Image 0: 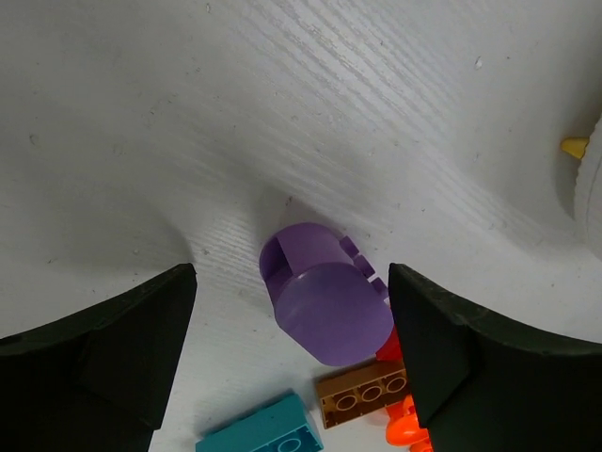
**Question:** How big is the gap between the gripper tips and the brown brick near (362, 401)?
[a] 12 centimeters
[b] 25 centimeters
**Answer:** [a] 12 centimeters

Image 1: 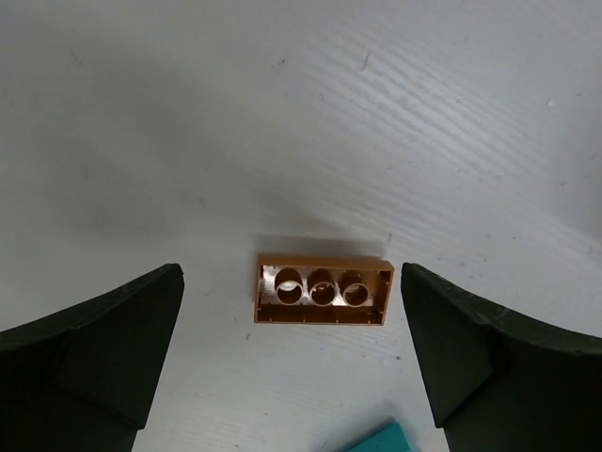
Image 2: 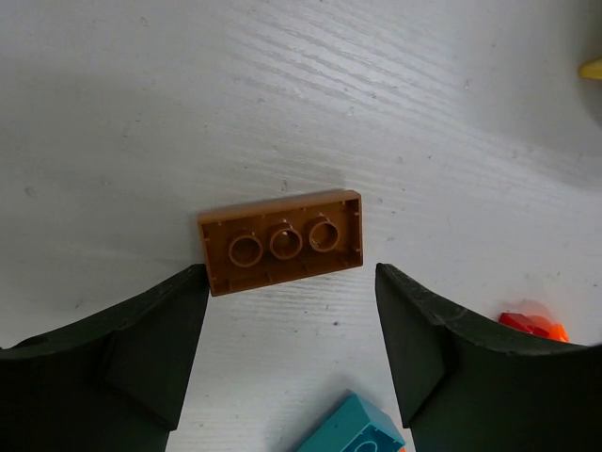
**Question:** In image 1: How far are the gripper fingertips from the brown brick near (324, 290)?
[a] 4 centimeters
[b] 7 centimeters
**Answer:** [a] 4 centimeters

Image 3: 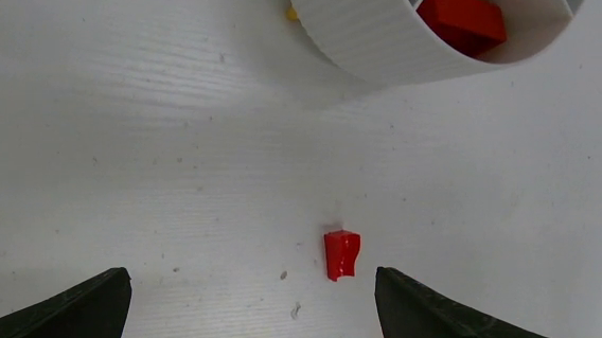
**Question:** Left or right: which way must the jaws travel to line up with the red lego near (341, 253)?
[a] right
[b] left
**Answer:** [a] right

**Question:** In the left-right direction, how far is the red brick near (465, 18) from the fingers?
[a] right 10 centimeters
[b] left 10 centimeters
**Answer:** [a] right 10 centimeters

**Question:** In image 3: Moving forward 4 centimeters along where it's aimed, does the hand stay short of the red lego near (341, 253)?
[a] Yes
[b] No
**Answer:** [a] Yes

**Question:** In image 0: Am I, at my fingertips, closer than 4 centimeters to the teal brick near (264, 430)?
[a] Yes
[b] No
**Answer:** [b] No

